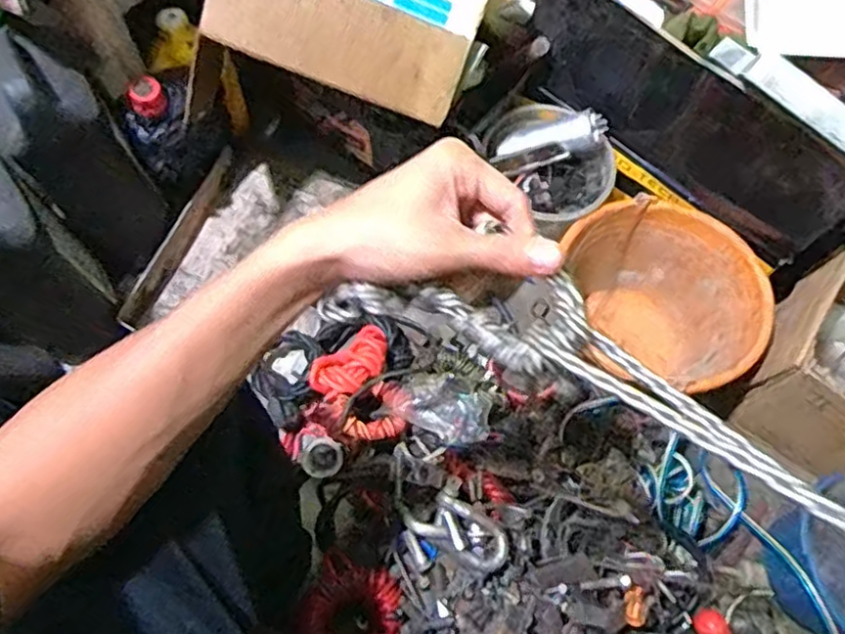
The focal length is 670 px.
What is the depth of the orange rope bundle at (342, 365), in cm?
82.8
